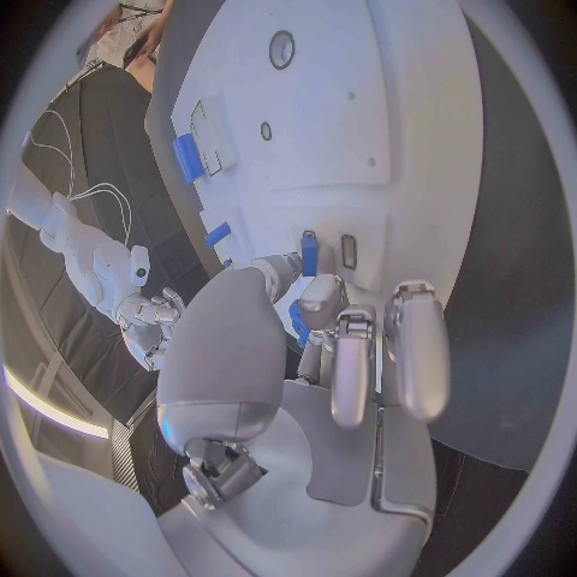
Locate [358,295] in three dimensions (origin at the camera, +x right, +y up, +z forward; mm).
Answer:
(62, -3, 141)

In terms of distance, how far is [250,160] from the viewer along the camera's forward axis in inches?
5.36

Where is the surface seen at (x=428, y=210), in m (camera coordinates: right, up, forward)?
(0.078, 0.036, 0.069)

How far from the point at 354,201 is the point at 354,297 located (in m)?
0.074

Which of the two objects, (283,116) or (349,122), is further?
(283,116)

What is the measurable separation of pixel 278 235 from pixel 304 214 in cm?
4.8

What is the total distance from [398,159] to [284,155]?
0.080 meters

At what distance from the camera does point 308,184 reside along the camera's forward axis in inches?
4.26

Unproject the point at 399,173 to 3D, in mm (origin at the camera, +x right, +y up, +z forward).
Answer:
(61, 52, 70)

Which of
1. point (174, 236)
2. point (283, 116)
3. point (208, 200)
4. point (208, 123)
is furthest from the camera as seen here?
point (174, 236)

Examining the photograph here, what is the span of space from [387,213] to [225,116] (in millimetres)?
172

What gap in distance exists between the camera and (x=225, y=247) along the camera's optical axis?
0.278 meters

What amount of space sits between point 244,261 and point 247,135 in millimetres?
155

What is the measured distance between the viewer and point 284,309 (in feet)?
0.897

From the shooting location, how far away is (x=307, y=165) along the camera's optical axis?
100 millimetres

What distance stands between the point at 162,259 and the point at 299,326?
110.6 cm

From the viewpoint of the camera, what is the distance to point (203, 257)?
0.550m

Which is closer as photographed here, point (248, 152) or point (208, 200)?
point (248, 152)

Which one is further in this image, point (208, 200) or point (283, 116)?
point (208, 200)

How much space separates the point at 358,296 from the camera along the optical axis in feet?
0.465

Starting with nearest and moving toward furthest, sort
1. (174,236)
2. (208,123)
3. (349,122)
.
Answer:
1. (349,122)
2. (208,123)
3. (174,236)

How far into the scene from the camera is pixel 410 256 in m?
0.090

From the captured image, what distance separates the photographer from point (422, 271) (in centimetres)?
8.8
